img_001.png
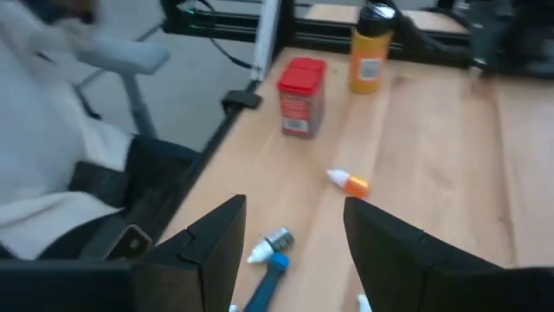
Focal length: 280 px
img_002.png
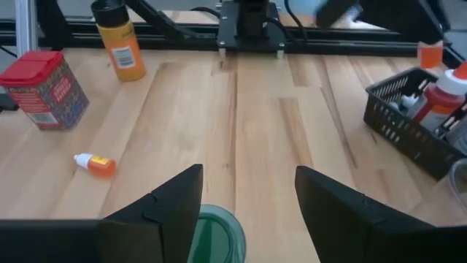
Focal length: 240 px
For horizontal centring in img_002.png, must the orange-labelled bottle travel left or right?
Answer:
Right
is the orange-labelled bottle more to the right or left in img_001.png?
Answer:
Right
